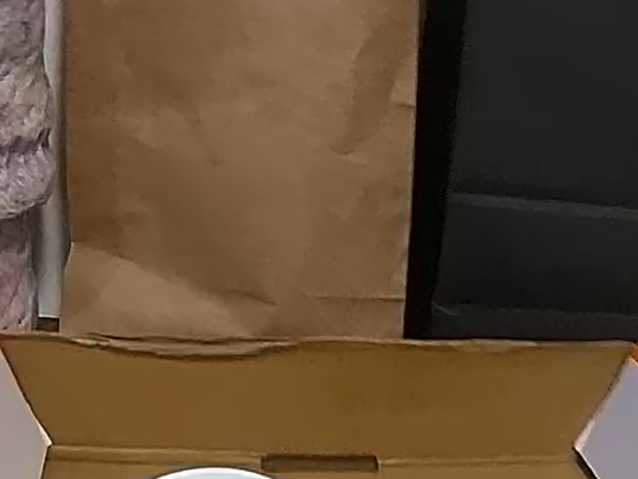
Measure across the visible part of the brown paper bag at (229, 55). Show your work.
Real size ≈ 20.6 cm
Edge pixels: (63, 50), (415, 61)
Size in pixels = √((415 - 63)² + (61 - 50)²) = 352 px
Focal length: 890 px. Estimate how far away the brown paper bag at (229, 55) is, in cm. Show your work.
Distance = focal length × real size / size in pixels = 890 × 20.6 / 352 = 52.1 cm
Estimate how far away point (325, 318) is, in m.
0.517
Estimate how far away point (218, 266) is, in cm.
51.9
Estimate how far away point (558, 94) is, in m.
0.441
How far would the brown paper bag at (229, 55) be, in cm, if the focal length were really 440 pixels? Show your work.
Distance = focal length × real size / size in pixels = 440 × 20.6 / 352 = 25.8 cm
